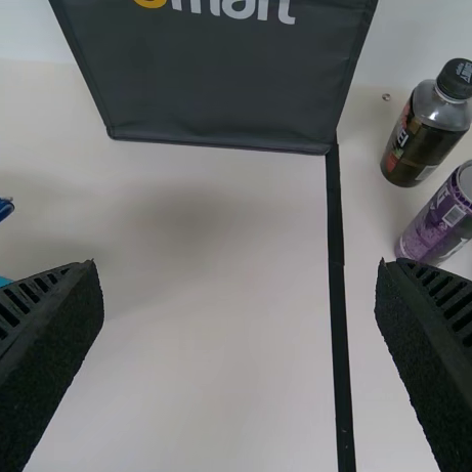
Between the dark bottle at (430, 127) and the purple can at (451, 216), what's closest to the camera?
A) the dark bottle B) the purple can
Answer: B)
What gripper opening do I need for the dark bottle at (430, 127)?
A) 0.07 metres B) 0.10 metres C) 0.05 metres D) 0.15 metres
Answer: A)
Report the longest visible dimension of the dark bottle at (430, 127).
A) 0.17 metres B) 0.30 metres C) 1.00 metres D) 0.55 metres
Answer: A)
